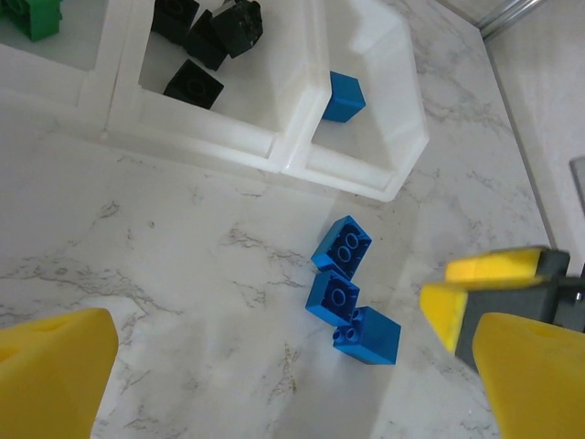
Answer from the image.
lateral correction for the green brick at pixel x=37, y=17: left
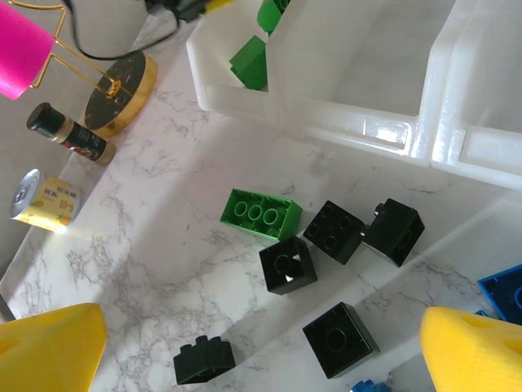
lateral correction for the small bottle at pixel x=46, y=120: left
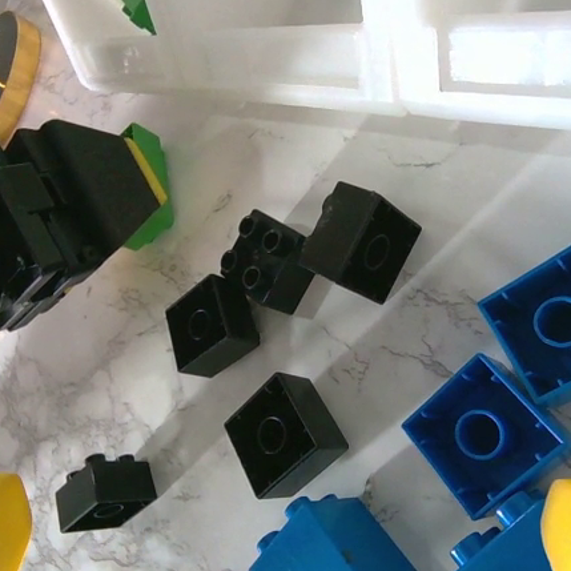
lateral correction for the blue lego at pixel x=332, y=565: right
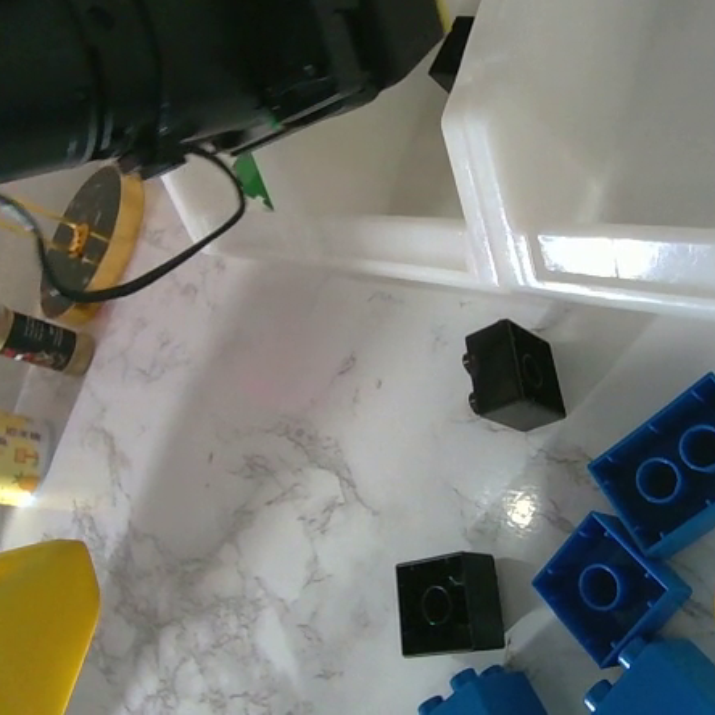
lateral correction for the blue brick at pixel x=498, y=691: right
